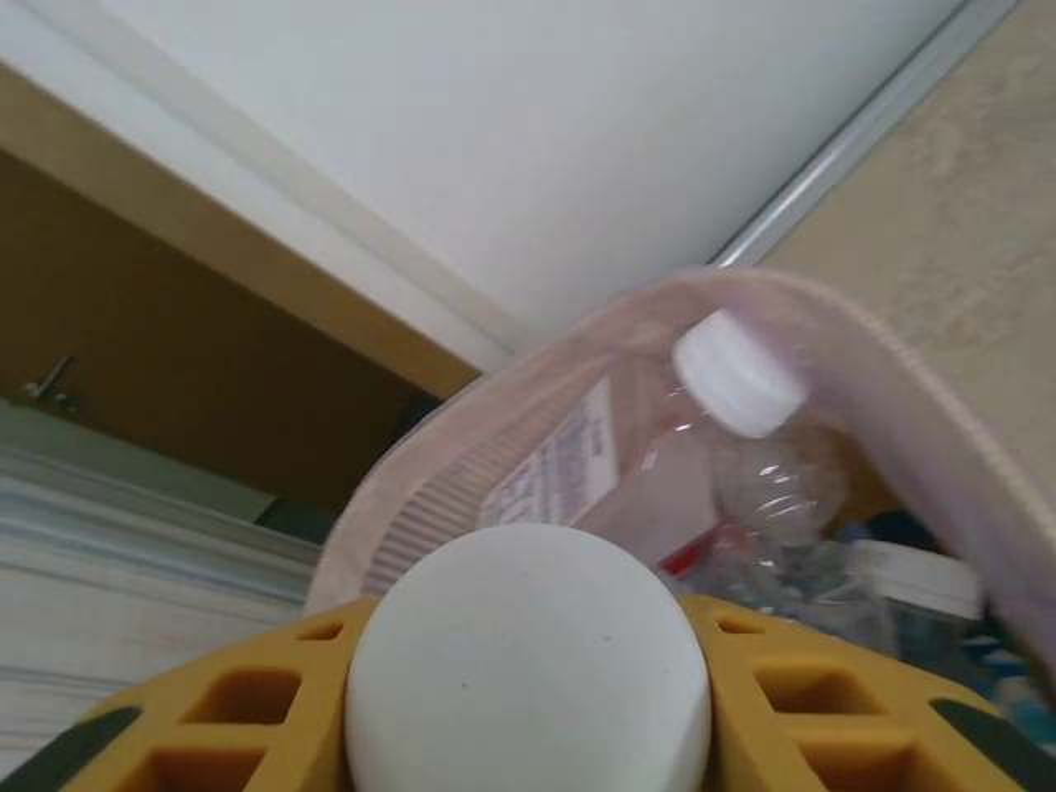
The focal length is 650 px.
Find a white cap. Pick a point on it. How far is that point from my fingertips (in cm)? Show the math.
Where the fingertips would meet: pixel (526, 626), depth: about 9.4 cm
White cap: pixel (728, 370), depth: about 19.2 cm
Forward = object depth - fingertip depth = 19.2 - 9.4 = 9.8 cm
Right of the fingertips: about 6.1 cm
Down from the fingertips: about -4.1 cm
Straight-line distance = sqrt(forward^2 + right^2 + down^2) = sqrt(9.8^2 + 6.1^2 + (-4.1)^2) = 12.2 cm
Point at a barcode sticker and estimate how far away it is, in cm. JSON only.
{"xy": [570, 471], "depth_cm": 23.2}
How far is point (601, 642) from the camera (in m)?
0.07
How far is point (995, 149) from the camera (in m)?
0.47
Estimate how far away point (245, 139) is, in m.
0.46
